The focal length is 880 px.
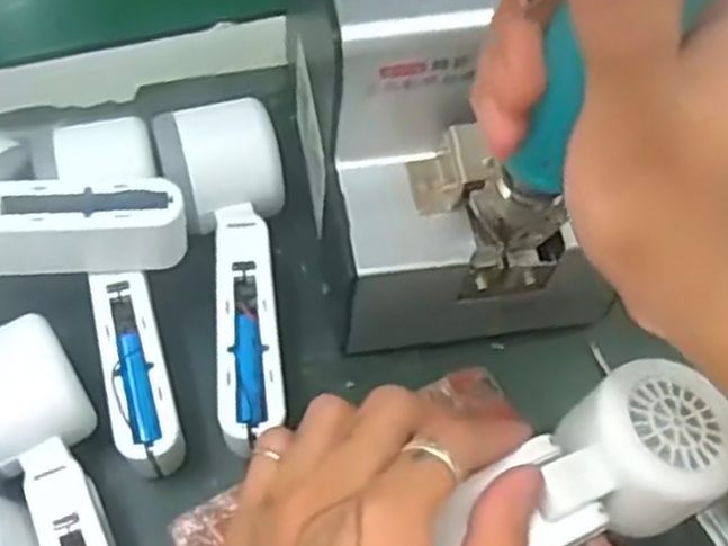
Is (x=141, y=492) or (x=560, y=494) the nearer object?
(x=560, y=494)

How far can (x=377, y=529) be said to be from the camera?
0.264 m

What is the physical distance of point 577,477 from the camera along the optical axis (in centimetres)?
32.8

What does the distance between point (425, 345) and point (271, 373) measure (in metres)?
0.084

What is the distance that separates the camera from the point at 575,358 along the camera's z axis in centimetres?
42.3

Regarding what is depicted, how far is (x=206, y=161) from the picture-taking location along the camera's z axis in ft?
1.302

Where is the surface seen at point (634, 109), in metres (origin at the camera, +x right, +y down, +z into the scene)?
(0.065, -0.040, 0.226)

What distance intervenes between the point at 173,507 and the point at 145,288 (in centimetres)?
9.6

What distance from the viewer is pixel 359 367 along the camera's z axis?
0.407 metres

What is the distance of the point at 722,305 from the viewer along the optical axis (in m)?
0.264

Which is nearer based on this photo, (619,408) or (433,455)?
(433,455)

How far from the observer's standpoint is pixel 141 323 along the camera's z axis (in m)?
0.365

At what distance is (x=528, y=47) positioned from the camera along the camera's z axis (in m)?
0.256

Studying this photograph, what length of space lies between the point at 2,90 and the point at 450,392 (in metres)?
0.292

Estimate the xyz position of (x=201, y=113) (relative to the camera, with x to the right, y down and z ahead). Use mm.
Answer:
(-75, -73, 402)

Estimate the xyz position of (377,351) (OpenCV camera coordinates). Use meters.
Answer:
(0.006, 0.037, 0.412)

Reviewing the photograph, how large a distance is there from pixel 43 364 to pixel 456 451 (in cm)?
17.4

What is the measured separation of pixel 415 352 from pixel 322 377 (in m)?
0.047

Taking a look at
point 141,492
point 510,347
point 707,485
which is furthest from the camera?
point 510,347

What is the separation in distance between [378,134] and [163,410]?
14.8cm

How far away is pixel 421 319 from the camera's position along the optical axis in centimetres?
41.2

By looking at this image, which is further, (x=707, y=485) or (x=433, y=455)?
(x=707, y=485)

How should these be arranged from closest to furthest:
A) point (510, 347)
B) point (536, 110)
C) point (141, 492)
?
1. point (536, 110)
2. point (141, 492)
3. point (510, 347)
